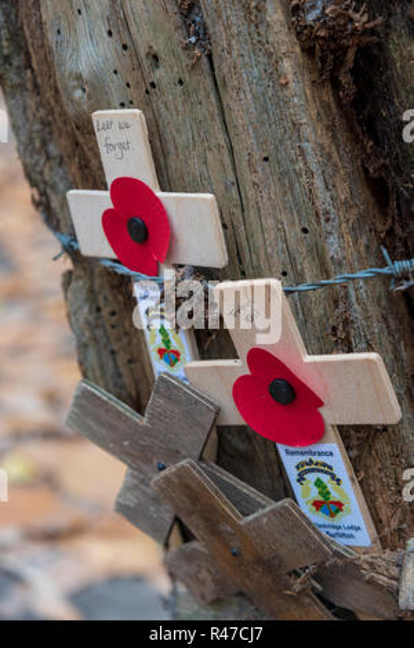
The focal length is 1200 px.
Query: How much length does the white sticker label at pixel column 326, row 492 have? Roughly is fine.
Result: 41 mm
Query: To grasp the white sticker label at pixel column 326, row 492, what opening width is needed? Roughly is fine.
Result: 20 mm
